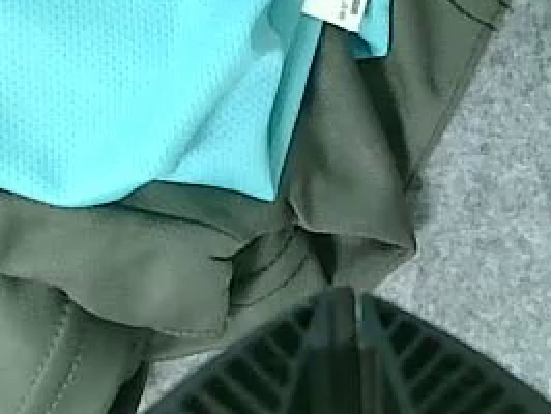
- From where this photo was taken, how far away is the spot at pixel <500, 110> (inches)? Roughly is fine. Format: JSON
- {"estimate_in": 8}
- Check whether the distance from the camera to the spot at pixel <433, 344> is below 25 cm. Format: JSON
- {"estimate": true}
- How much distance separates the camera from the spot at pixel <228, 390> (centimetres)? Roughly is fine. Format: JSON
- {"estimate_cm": 11}
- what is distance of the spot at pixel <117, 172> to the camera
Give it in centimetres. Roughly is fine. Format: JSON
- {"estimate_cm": 18}
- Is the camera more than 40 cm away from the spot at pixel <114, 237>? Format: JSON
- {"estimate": false}
